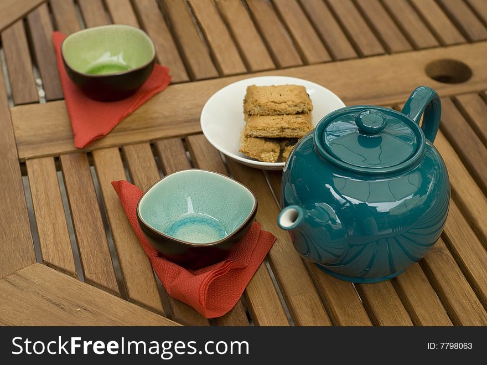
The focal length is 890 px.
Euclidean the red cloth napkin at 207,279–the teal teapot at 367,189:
17.6 cm.
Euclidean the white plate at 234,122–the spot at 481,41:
37.5 cm.
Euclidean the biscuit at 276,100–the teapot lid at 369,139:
18.1 cm.
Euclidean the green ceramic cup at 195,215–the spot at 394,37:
41.3 cm.
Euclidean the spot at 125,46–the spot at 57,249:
31.7 cm.
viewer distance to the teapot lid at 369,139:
78.8 cm.
